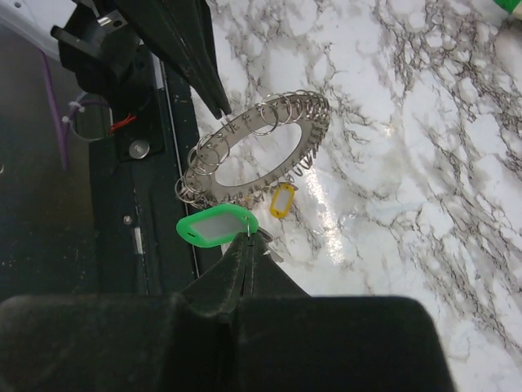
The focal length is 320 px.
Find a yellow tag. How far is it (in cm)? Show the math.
Location: (282, 200)
Opposite edges: (276, 217), (288, 183)
Span in pixels = sqrt((288 - 276)**2 + (217 - 183)**2) = 36 px
Physical span ~ 4.5 cm
Distance = focal length * physical span / span in pixels = 320 * 4.5 / 36 = 40.0 cm
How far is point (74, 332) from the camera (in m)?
0.032
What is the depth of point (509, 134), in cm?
39.7
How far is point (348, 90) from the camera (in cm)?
44.6
